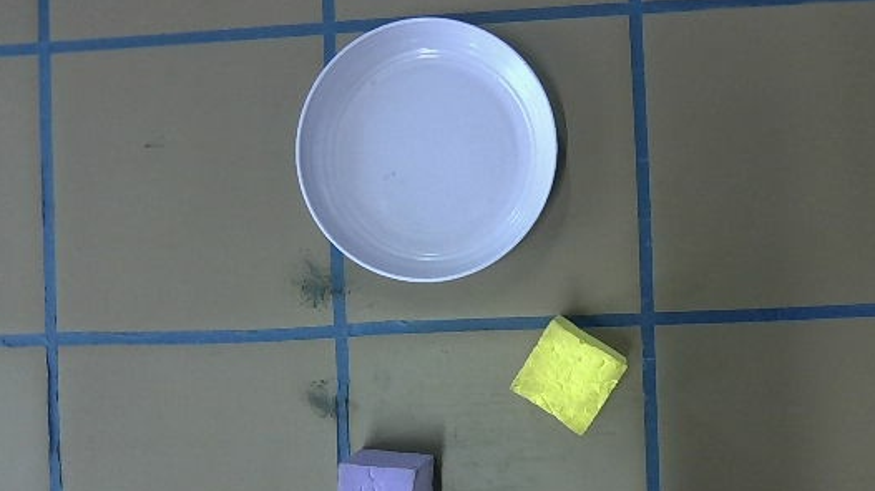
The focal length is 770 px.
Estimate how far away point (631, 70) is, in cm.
59.0
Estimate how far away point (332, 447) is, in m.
0.607
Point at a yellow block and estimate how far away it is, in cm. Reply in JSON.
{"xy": [573, 370], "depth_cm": 53.4}
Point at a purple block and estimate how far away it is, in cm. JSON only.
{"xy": [384, 486], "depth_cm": 54.4}
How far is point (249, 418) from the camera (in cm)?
61.3
